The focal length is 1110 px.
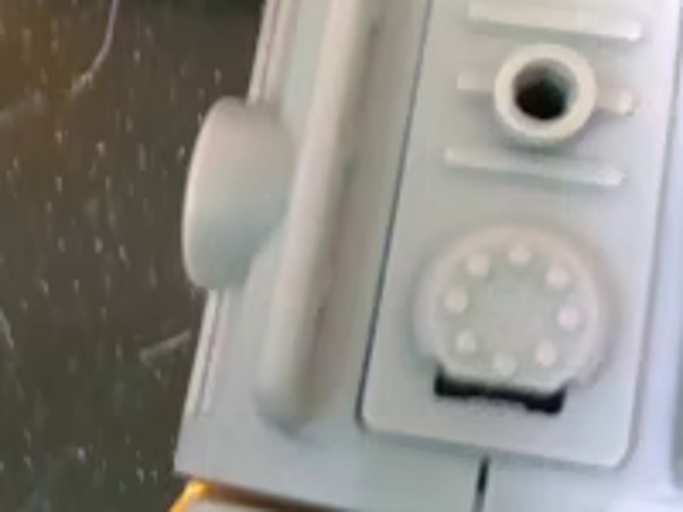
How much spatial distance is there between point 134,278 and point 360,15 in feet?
0.259

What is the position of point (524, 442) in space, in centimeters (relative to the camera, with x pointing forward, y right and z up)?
(6.9, 1.2, -1.2)

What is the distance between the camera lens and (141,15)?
6.18 inches

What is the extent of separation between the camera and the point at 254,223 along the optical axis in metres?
0.076

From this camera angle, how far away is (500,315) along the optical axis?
0.069 meters

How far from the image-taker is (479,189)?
0.242 ft

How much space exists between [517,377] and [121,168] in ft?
0.310

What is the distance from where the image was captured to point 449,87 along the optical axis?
0.076m

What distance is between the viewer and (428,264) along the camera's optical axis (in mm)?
72

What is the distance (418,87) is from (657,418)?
2.7 cm

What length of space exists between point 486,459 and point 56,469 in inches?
3.43

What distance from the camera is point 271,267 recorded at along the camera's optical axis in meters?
0.075

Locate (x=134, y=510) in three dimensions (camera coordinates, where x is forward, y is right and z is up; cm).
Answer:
(14.1, -2.6, -3.3)

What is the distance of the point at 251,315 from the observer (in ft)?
0.249

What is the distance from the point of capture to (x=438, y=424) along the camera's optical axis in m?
0.070

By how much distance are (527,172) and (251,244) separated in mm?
19

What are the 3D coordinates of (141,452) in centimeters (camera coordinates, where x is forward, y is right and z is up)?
(14.2, -2.6, -2.5)

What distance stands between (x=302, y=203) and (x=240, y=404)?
0.014 m
